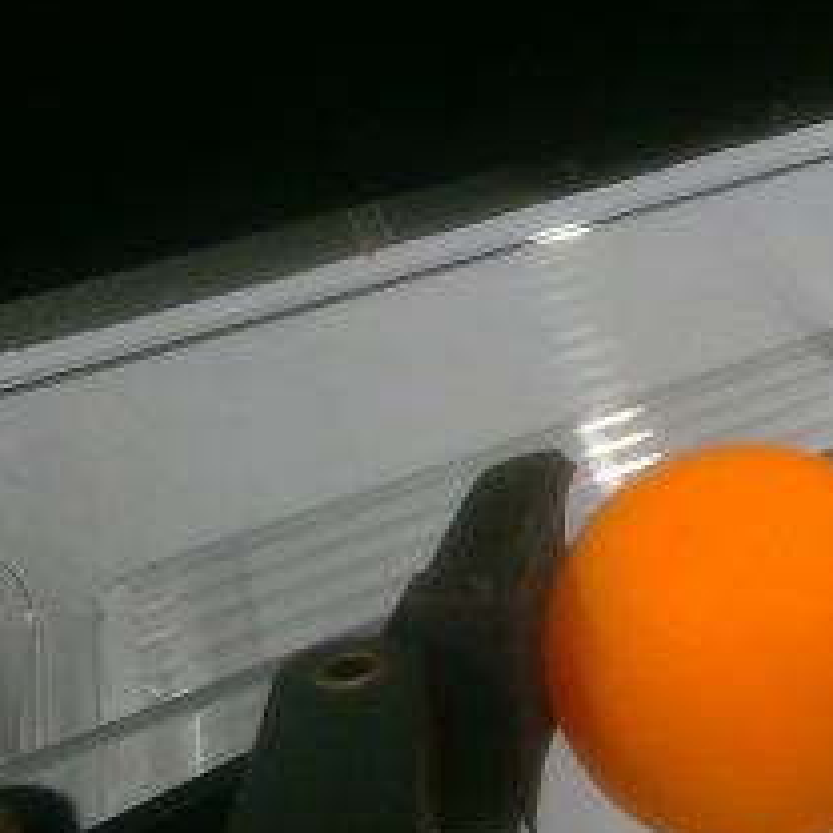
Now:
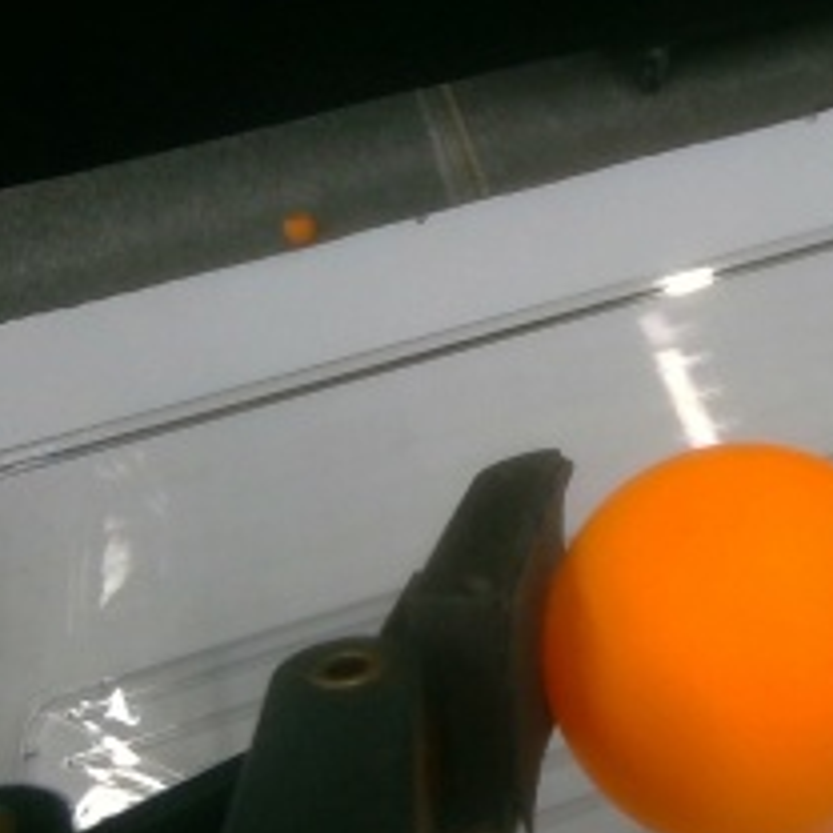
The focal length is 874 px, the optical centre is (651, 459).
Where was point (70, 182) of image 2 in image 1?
[14, 306]
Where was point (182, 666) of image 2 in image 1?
[210, 550]
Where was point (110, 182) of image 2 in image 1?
[54, 304]
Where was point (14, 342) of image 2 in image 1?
[59, 352]
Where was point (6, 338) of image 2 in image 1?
[52, 350]
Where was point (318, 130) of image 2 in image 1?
[255, 247]
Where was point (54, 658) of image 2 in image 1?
[116, 545]
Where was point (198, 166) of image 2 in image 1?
[140, 285]
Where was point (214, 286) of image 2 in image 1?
[212, 307]
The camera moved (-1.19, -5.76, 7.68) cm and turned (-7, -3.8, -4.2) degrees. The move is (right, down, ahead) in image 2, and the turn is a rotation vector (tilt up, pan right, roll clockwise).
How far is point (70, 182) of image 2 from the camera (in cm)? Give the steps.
Same point in image 1: (14, 306)
Lens distortion: small
Corrected for the turn = (14, 306) rotated by (7, 3.8, 4.2) degrees = (97, 158)
Disparity in x = 97 - 70 = 27 px
Pixels from centre = 97 - 651 = -554 px
Depth = (focal length * move right - pixels from centre * move ahead) / disparity = (874 * (-1.19) - (-554) * 7.68) / 27 = (-1040.06 - (-4254.72)) / 27 = 3214.66 / 27 = 119.1 cm
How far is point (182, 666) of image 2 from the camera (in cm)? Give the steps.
Same point in image 1: (210, 550)
Lens distortion: small
Corrected for the turn = (210, 550) rotated by (7, 3.8, 4.2) degrees = (280, 412)
Disparity in y = 412 - 666 = -254 px
Pixels from centre = 412 - 459 = -47 px
Depth = (focal length * move down - pixels from centre * move ahead) / disparity = (874 * (-5.76) - (-47) * 7.68) / (-254) = (-5034.24 - (-360.96)) / (-254) = -4673.28 / (-254) = 18.4 cm
